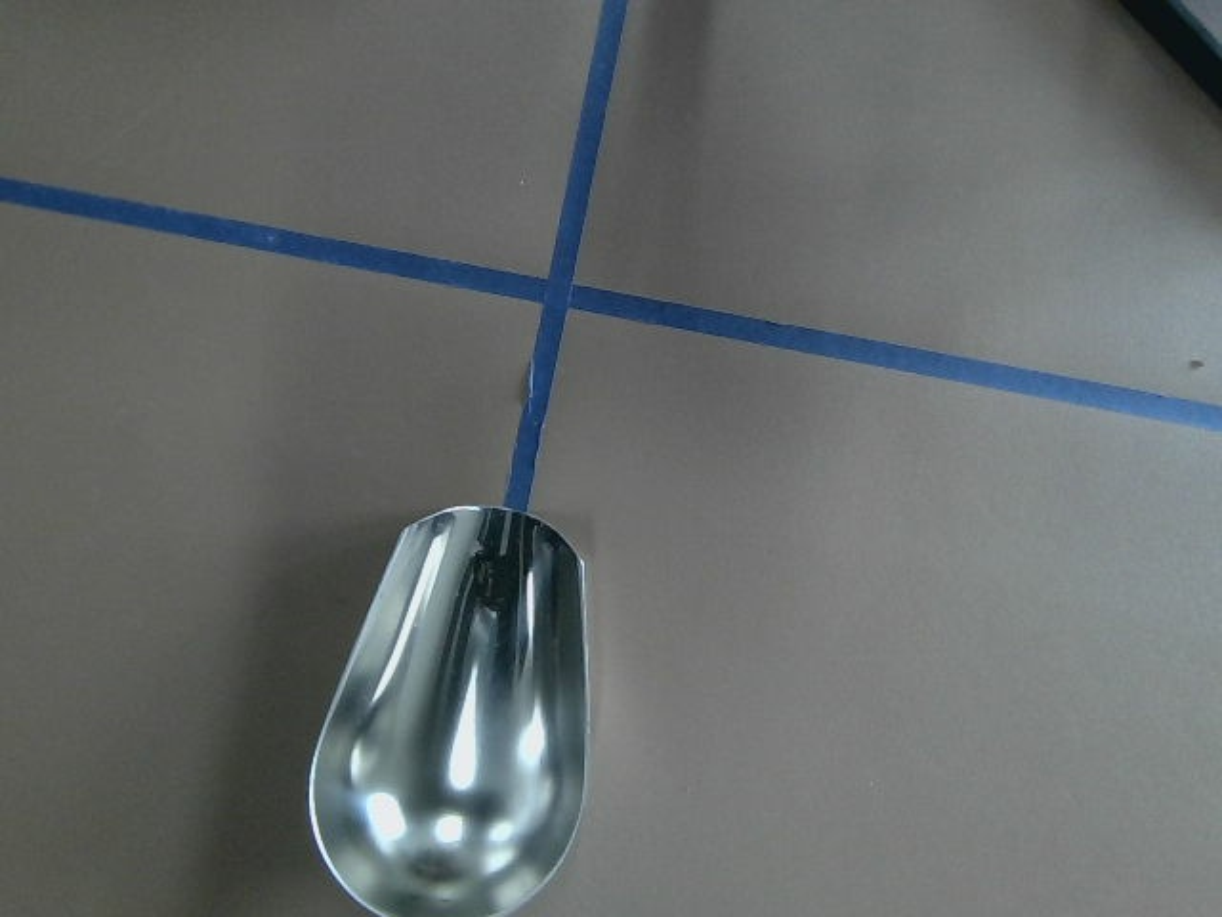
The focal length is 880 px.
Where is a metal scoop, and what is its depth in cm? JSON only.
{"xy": [447, 774], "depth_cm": 32.5}
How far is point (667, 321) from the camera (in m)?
0.36
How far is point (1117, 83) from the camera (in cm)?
36.0
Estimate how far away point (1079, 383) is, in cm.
35.6
